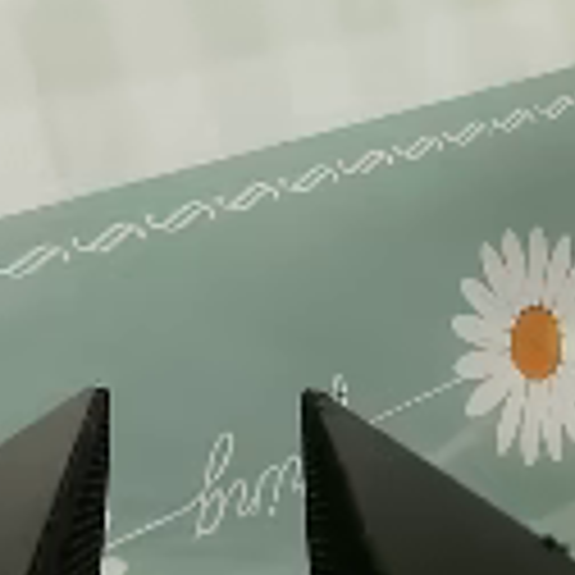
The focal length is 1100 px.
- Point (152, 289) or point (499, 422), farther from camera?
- Point (499, 422) is the more distant one.
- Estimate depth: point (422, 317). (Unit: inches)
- It's about 20.4 in away.
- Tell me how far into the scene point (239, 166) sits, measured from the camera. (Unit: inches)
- 18.1 in.
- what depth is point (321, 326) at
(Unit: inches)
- I'd say 19.0 in.
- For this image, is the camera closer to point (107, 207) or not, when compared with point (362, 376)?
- yep
